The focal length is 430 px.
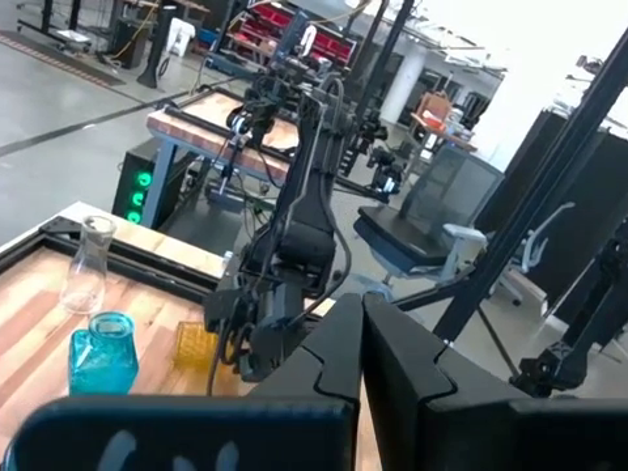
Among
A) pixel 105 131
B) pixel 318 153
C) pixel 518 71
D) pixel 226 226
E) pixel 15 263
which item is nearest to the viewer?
pixel 318 153

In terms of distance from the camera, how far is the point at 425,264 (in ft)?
7.638

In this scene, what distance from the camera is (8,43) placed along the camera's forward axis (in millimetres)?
4761

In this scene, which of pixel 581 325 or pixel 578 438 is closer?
pixel 578 438

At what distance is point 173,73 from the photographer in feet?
17.988

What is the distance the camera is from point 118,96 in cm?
480.6

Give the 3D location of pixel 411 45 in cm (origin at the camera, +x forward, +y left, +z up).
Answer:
(453.7, -105.1, 205.2)

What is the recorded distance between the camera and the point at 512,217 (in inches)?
27.32

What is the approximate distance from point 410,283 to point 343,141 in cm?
259.5

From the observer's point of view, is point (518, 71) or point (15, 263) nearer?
point (15, 263)

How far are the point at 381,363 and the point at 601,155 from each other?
4223 mm

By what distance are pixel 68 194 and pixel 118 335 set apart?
8.208 feet

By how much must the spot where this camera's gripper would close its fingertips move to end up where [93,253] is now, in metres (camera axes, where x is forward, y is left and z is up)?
(0.514, 0.334, -0.006)

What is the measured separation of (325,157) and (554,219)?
12.152 feet

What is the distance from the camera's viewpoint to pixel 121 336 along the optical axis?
48.4 centimetres

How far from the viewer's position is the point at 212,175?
3041 millimetres

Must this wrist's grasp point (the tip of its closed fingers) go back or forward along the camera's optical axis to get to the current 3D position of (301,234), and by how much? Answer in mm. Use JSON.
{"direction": "forward", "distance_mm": 402}

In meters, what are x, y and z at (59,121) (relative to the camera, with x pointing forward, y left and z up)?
(3.546, 2.105, 0.948)

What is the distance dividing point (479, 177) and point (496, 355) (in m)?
1.357

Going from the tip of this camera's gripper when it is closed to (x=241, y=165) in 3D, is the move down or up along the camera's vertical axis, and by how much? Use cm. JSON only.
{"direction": "up", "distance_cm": 30.6}

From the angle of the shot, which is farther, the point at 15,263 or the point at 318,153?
the point at 15,263

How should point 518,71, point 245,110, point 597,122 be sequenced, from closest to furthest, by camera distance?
point 597,122 → point 245,110 → point 518,71

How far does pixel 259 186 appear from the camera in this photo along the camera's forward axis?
9.886 feet

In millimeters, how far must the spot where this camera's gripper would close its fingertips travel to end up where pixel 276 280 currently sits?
409

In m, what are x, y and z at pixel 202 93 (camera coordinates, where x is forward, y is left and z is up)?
(2.410, 0.630, 0.801)

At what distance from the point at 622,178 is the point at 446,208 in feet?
6.400

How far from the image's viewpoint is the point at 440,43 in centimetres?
441.9
